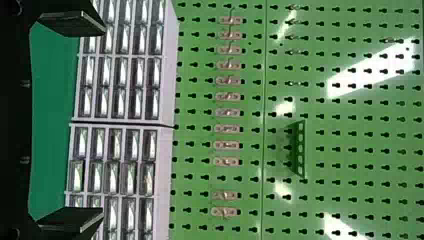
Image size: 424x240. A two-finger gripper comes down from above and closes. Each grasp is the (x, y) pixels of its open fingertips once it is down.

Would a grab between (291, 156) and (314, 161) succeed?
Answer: Yes

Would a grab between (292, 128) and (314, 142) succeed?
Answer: Yes

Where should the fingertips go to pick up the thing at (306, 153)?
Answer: [[291, 149], [315, 149]]

